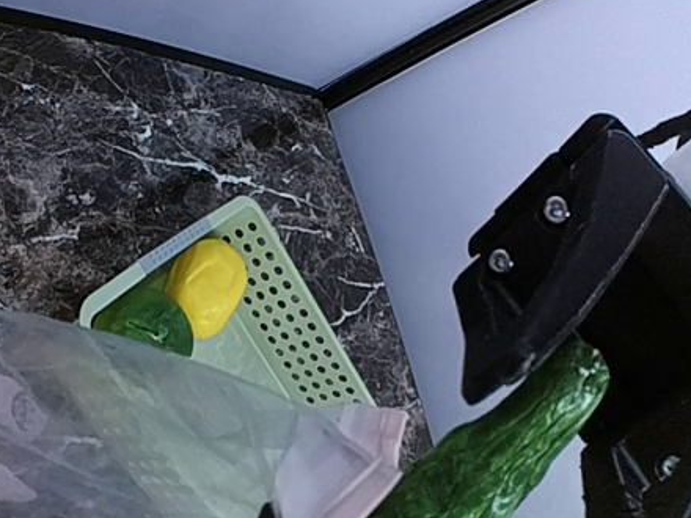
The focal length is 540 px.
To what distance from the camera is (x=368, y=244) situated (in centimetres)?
77.6

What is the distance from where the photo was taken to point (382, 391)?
682 mm

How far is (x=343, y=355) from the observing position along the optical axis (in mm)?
485

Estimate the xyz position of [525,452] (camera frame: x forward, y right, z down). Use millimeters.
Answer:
(97, 36, 37)

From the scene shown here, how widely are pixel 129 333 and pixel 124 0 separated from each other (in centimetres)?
34.2

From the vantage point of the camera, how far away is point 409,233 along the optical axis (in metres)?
0.835

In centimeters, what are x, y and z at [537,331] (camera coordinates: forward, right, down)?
(8.4, 3.2, 1.2)

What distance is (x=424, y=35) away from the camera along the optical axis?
2.512ft

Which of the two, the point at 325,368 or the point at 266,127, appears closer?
the point at 325,368

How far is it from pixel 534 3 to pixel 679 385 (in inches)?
28.59

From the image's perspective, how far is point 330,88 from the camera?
2.783 feet

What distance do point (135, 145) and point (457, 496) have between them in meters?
0.450

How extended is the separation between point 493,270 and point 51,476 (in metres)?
0.242

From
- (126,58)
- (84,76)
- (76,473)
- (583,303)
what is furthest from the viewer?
(126,58)

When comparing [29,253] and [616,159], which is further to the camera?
[29,253]

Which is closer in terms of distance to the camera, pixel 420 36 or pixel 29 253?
pixel 29 253

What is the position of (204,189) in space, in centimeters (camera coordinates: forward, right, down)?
(52.4, -14.0, -7.0)

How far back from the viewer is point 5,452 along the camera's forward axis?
23.5 centimetres

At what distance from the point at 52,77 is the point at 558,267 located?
44.8cm

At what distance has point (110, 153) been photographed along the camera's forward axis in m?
0.433

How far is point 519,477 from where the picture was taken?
9.7cm

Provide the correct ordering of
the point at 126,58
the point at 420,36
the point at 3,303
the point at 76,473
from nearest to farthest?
the point at 76,473
the point at 3,303
the point at 126,58
the point at 420,36

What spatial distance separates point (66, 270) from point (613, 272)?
0.373m
